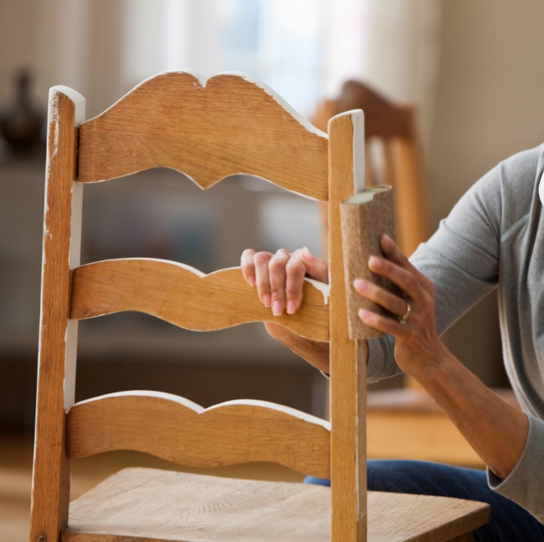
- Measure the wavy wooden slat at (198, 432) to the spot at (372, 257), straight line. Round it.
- 0.3 m.
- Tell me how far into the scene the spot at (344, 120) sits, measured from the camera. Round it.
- 1.5 m.
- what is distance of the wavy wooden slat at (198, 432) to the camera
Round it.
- 1.5 m.
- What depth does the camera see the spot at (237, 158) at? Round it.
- 1.5 m.
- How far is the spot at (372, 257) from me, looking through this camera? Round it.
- 1.4 m.
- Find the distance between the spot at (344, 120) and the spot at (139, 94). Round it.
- 0.3 m.
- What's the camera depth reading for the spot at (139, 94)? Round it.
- 1.5 m.
